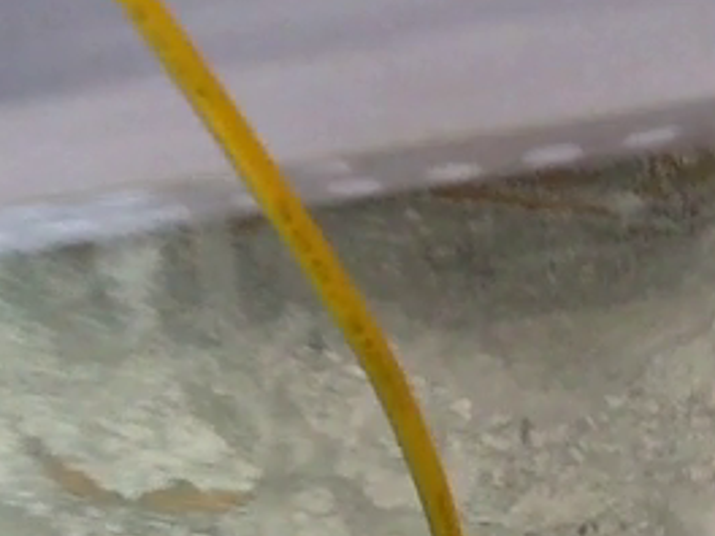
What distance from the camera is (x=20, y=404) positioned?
0.19 meters

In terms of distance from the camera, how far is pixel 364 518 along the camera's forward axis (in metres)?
0.17

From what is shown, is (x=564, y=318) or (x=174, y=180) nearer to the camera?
(x=174, y=180)

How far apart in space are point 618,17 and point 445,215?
0.284 ft

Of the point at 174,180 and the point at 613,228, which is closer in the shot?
the point at 174,180

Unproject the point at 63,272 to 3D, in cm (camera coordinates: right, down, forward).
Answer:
(-5.1, 0.1, 19.1)

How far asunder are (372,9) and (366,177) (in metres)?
0.04

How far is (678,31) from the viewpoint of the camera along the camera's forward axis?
0.09m

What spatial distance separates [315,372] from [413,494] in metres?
0.03

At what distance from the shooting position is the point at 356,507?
17.4 centimetres

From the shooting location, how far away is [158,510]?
18.1 centimetres

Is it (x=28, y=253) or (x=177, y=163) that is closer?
(x=177, y=163)

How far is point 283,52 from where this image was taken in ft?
0.61

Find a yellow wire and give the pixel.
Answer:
(209, 112)

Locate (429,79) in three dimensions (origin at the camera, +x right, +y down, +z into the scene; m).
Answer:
(0.007, -0.017, 0.096)

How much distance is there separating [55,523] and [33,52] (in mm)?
83

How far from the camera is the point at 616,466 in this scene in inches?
6.57

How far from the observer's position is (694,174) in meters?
0.17
